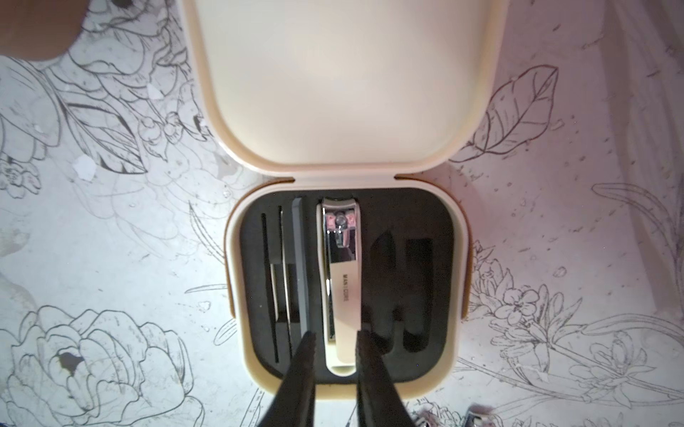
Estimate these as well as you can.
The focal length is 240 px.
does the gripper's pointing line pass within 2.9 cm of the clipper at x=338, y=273 yes
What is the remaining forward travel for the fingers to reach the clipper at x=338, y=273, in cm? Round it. 2 cm
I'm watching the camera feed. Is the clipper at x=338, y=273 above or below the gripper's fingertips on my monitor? above
